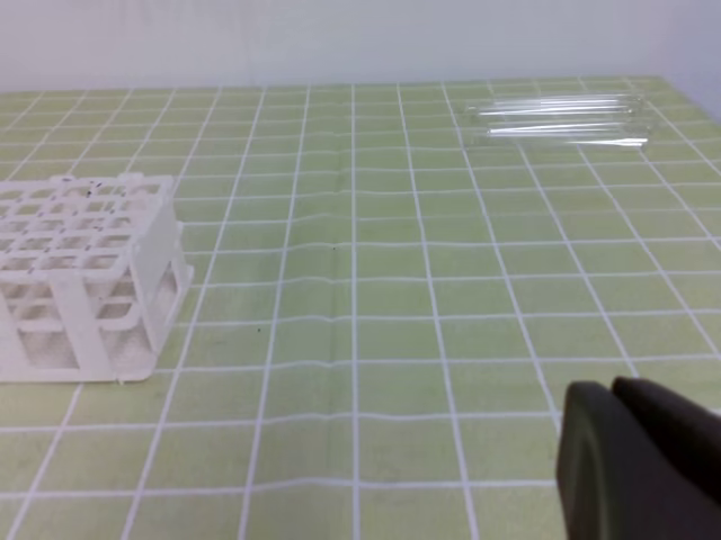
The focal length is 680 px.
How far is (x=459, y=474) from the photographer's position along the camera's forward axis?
305mm

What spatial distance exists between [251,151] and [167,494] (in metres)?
0.37

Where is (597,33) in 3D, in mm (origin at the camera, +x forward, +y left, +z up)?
(716, -258, 266)

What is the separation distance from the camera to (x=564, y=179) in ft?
1.78

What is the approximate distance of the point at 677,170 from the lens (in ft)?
1.80

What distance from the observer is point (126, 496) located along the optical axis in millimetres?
299

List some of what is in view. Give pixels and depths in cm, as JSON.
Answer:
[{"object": "holder", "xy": [85, 270], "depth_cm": 32.7}]

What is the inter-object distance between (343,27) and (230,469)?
0.54 meters

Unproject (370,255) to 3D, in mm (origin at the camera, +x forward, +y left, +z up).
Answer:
(455, -14, 22)

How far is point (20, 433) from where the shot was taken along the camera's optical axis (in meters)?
0.33

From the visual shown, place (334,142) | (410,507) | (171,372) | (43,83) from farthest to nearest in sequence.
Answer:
(43,83), (334,142), (171,372), (410,507)

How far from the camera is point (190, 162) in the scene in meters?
0.58

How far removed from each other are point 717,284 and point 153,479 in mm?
344

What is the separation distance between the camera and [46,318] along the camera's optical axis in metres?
0.35

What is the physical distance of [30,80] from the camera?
75.2 centimetres

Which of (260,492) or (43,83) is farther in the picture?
(43,83)

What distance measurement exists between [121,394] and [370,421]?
0.422ft

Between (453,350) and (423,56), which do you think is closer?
(453,350)
